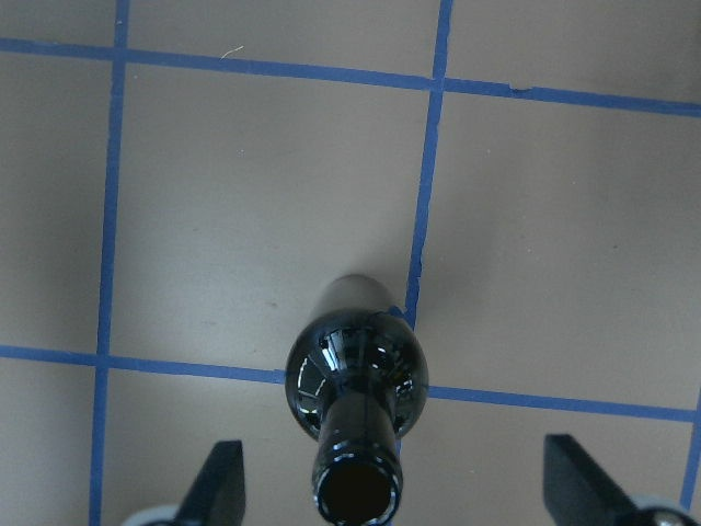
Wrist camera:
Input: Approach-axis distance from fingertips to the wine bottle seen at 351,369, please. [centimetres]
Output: 7
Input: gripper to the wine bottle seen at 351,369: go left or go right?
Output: left
